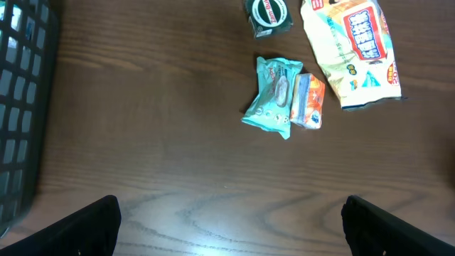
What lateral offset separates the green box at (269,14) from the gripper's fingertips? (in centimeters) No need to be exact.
6 to the right

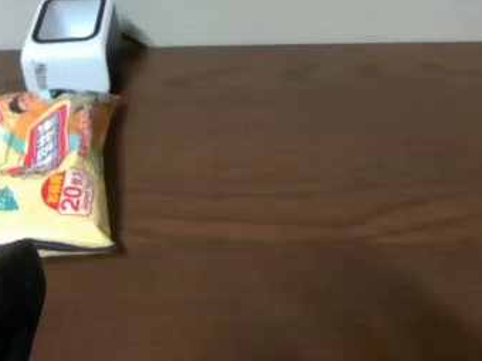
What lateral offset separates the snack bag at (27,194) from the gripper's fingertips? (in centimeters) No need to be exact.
16 to the left

